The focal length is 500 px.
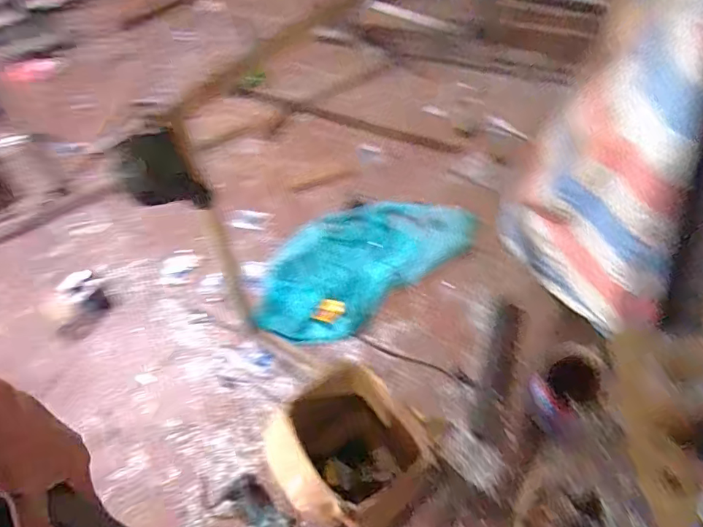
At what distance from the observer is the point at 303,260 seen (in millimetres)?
1850

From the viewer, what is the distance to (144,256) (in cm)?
186.7

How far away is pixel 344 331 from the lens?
5.391 feet

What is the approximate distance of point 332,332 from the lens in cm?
164.7

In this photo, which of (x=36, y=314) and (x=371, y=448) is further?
(x=36, y=314)

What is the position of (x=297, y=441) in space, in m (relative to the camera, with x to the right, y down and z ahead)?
(-0.145, 0.483, 1.357)

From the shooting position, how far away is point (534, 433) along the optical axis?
1.32 meters

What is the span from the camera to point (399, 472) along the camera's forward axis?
1254mm

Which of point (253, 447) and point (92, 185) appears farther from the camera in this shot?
point (92, 185)

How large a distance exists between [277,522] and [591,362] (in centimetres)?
91.1

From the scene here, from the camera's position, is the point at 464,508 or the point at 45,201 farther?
the point at 45,201

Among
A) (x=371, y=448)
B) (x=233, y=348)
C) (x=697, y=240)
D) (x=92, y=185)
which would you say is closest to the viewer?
(x=697, y=240)

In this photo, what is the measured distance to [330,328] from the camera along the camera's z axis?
5.427 feet

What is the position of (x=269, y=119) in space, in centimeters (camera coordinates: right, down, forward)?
(-39.2, -69.4, 241.7)

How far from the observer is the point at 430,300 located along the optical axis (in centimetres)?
173.3

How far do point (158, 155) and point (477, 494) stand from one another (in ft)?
3.60

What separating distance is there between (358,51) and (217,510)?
2339 millimetres

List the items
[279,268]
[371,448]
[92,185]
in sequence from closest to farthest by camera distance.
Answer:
[371,448]
[279,268]
[92,185]

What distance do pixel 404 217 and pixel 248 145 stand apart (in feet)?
2.63

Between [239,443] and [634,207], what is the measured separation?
1.21m

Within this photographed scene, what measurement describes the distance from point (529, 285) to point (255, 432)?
3.174 ft

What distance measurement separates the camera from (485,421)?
1.43m

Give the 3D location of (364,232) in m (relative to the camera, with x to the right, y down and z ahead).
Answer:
(0.051, -0.117, 1.881)
